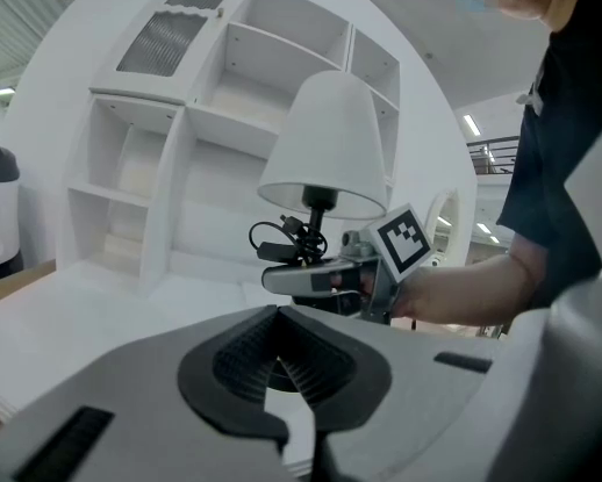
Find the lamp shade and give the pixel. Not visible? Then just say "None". (325,149)
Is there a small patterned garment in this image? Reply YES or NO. NO
